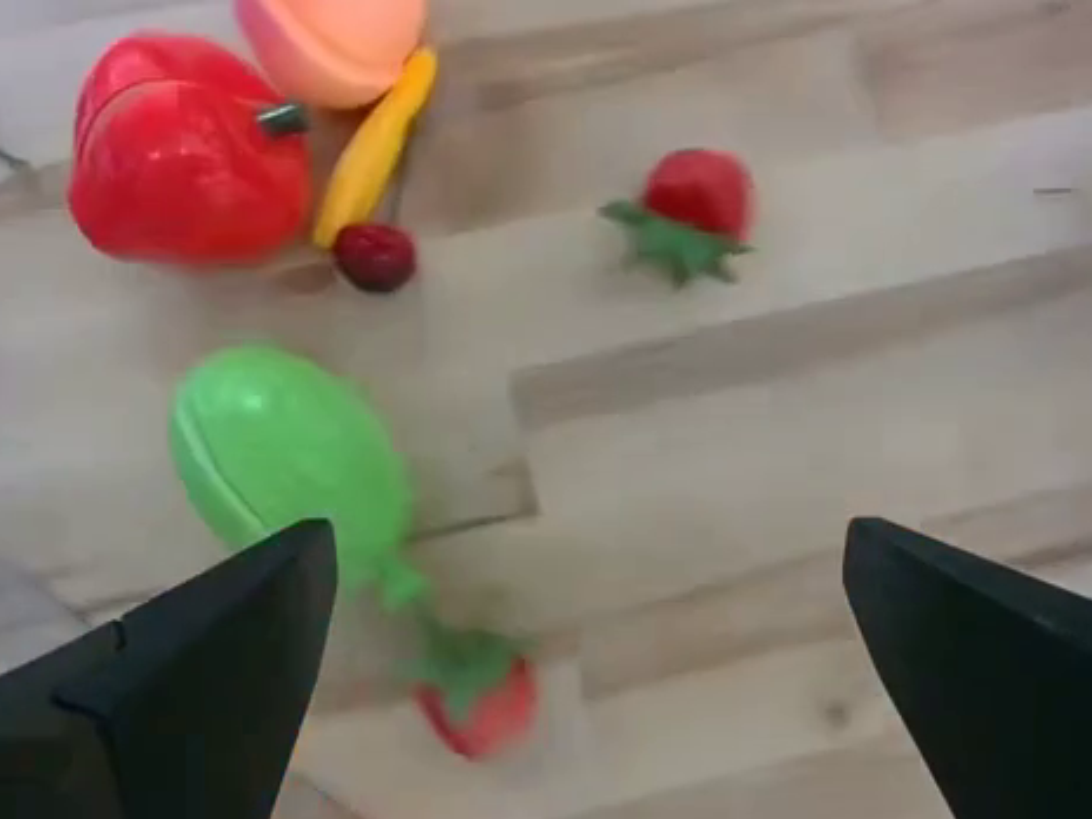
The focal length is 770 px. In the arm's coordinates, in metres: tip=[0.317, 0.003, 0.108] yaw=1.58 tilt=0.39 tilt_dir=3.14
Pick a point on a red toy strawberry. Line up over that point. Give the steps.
Red toy strawberry: at (688, 222)
Going straight down, the gripper lands at: (572, 490)
Offset right in the picture ≈ 0.031 m
Offset up in the picture ≈ 0.076 m
Picture right, in the arm's axes = (cos(yaw), sin(yaw)) = (cos(1.58), sin(1.58)) = (-0.009, 1.000)
Picture up, in the arm's axes = (-sin(yaw), cos(yaw)) = (-1.000, -0.009)
Move = offset right × picture right + offset up × picture up = 0.031 × (-0.009, 1.000) + 0.076 × (-1.000, -0.009) = (-0.076, 0.030) m
New position = tip + move = (0.317, 0.003) + (-0.076, 0.030) = (0.241, 0.033) m
Length of the move = √((-0.076)² + 0.030²) = 0.082 m
Lined up to begin with (within 0.02 m)? 0.082 ≥ 0.02, so no
